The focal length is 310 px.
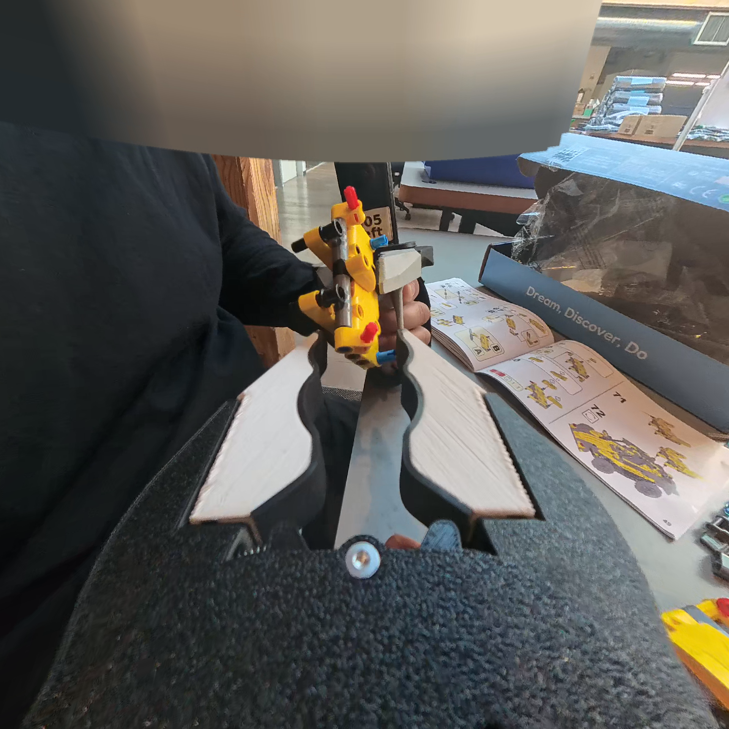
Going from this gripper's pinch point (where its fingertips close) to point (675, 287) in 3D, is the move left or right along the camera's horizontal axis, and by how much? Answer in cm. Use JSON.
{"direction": "right", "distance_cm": 33.0}

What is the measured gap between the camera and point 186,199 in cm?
25.9

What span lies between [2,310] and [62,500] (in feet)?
0.292

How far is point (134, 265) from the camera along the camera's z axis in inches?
7.34

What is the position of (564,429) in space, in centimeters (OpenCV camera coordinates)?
(17.1, 5.5, 26.2)

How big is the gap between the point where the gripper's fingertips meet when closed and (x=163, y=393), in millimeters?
132

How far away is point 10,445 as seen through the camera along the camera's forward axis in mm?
124

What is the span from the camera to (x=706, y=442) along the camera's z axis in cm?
26.2

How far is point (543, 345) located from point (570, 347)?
0.029 metres

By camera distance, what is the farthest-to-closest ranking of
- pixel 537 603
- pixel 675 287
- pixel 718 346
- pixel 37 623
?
pixel 675 287 > pixel 718 346 > pixel 37 623 > pixel 537 603

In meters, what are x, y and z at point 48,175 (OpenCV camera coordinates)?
(-0.156, -0.093, 0.151)

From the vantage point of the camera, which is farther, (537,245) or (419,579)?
(537,245)

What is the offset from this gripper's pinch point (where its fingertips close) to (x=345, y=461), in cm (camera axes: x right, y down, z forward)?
(-2.1, 12.4, 19.4)

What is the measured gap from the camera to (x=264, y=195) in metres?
0.818

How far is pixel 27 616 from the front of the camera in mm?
131

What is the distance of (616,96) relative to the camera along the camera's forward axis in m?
3.004

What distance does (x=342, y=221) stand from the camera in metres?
0.134

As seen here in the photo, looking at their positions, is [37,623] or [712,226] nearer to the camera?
[37,623]

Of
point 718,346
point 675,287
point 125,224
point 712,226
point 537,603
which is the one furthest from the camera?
point 675,287

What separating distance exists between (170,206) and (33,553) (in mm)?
225

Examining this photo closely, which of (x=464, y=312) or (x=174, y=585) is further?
(x=464, y=312)

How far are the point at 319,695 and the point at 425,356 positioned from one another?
3.64 inches

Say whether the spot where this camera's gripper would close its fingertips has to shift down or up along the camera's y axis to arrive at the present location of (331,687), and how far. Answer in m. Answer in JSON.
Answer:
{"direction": "down", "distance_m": 0.055}

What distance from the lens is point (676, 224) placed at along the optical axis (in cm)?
32.4

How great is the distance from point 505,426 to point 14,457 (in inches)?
7.34

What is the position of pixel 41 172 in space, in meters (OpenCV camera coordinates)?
(-0.156, -0.093, 0.148)

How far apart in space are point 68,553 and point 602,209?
0.531m
